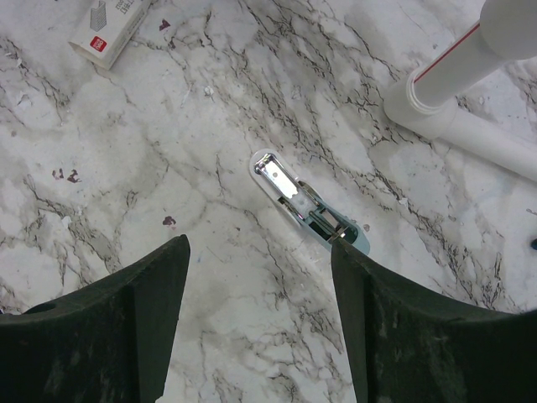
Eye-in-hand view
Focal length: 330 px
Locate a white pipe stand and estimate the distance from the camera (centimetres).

(470, 75), 17.2 centimetres

